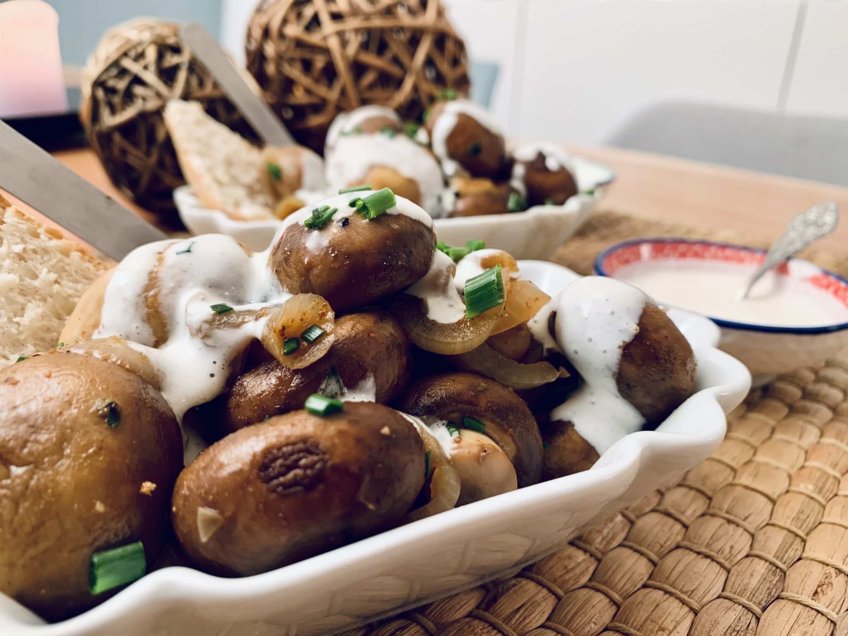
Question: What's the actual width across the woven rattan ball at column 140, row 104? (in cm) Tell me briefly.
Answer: It's about 8.2 centimeters across.

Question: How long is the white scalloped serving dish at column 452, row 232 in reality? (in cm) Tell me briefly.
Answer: around 15.0 centimeters

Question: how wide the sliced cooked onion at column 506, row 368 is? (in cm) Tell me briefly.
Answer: That'd be about 0.7 centimeters.

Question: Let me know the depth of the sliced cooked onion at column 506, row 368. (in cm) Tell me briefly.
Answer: 27.3 centimeters, roughly.

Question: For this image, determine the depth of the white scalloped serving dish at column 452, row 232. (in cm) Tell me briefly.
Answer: Close to 37.0 centimeters.

